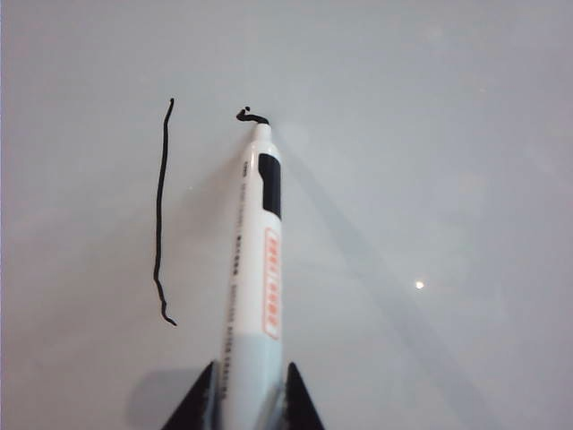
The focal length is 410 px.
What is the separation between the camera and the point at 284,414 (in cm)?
7.8

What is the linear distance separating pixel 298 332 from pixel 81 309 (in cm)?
12.7

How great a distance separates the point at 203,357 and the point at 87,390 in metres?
0.09

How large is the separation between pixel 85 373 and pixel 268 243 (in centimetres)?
20.2

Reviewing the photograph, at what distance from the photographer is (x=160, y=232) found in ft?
0.66

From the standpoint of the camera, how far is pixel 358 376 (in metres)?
0.20

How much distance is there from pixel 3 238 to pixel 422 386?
0.24 metres

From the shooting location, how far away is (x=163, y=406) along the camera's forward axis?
0.25 metres

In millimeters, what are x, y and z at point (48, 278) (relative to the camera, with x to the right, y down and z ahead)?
(-136, 36, 230)

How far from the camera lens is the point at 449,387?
19.5 cm

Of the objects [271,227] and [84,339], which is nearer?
[271,227]

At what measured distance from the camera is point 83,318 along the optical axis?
23.5 centimetres

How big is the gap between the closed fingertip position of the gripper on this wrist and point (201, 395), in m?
0.02

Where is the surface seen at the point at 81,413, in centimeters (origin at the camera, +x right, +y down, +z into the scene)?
(-13.7, 13.0, 26.7)

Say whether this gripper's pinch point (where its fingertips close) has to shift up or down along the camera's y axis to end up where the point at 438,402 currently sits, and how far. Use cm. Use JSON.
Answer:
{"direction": "down", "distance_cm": 5.5}

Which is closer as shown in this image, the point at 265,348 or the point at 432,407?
the point at 265,348

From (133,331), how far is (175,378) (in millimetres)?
36

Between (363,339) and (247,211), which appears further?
(363,339)

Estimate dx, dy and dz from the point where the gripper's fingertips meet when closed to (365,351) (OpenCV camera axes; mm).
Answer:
(45, 30, 103)

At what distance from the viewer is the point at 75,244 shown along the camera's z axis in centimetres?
21.6

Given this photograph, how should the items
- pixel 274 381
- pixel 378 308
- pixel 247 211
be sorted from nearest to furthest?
pixel 274 381 < pixel 247 211 < pixel 378 308

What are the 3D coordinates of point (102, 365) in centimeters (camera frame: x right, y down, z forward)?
(-11.4, 9.1, 24.6)

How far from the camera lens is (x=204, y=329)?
0.22 meters

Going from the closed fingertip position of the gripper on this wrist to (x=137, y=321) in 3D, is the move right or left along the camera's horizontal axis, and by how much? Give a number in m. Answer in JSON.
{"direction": "left", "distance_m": 0.076}

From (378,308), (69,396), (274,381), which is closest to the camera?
(274,381)

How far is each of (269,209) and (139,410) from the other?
19.7cm

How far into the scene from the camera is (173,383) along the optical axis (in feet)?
0.78
